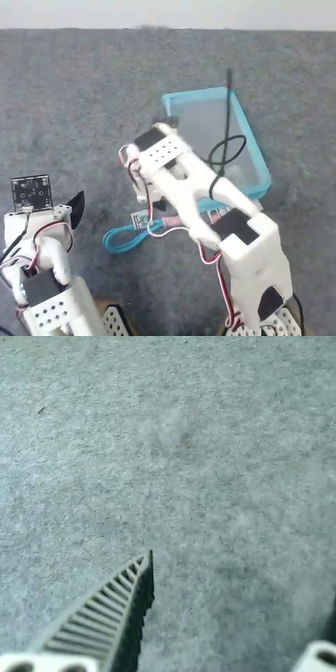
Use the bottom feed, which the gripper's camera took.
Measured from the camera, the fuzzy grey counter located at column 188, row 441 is 9.4 inches away.
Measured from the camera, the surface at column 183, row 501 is 8.4 inches away.
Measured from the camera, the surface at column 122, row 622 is 3.5 inches away.
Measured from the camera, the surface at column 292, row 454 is 8.2 inches away.
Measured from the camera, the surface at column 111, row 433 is 10.5 inches away.
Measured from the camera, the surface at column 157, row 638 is 6.8 inches away.
